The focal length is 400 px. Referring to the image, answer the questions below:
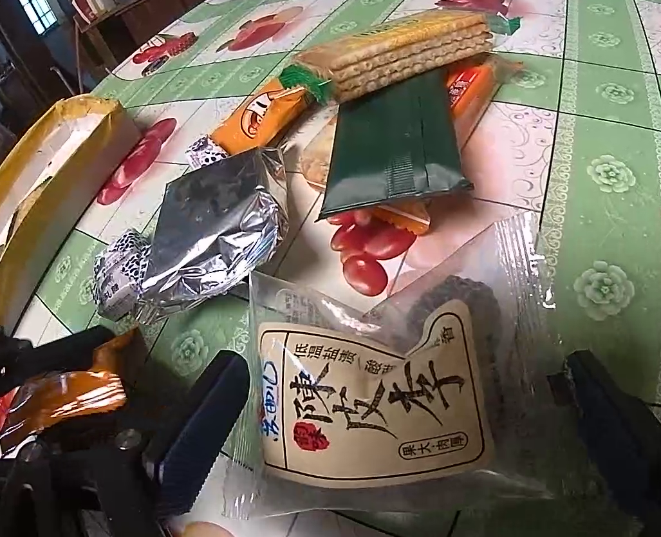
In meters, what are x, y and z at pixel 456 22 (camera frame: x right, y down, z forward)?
(0.053, -0.111, 0.147)

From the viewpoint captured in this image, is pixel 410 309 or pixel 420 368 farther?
pixel 410 309

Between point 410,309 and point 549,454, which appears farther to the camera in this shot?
point 410,309

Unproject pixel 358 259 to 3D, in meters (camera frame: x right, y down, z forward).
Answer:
(0.011, -0.003, 0.154)

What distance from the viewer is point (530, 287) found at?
12.4 centimetres

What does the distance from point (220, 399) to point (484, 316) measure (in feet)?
0.281

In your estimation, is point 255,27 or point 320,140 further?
point 255,27

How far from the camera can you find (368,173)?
135 millimetres

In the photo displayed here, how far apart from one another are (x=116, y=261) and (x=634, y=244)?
23.7cm

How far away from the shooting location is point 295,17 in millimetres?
331

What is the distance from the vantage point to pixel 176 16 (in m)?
1.245

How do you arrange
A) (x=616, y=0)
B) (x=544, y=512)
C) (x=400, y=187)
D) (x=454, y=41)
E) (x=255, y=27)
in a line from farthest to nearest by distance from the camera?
(x=255, y=27), (x=616, y=0), (x=454, y=41), (x=400, y=187), (x=544, y=512)

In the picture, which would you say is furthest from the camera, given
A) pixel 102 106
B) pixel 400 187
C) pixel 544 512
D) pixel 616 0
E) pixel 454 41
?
pixel 102 106

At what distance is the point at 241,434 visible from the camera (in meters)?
0.132

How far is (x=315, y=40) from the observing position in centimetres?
28.1

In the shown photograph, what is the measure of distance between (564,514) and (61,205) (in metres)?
0.327

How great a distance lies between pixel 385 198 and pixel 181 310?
0.310 feet

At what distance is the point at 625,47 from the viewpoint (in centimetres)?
17.3

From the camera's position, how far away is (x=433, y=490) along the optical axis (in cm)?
10.1

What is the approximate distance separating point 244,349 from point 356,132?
9.5cm

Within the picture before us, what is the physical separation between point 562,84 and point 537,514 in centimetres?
20.5

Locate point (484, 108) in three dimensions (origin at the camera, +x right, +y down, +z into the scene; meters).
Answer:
(0.074, -0.079, 0.173)

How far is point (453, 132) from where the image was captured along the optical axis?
0.440ft
